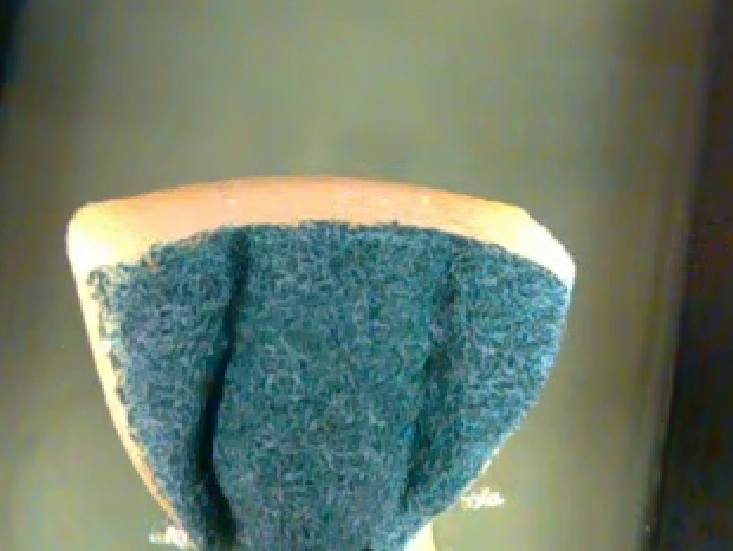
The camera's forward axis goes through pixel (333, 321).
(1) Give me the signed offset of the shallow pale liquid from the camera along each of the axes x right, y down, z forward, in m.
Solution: [0.030, -0.071, 0.195]
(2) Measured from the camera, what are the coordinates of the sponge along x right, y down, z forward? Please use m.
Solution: [-0.001, -0.001, 0.085]
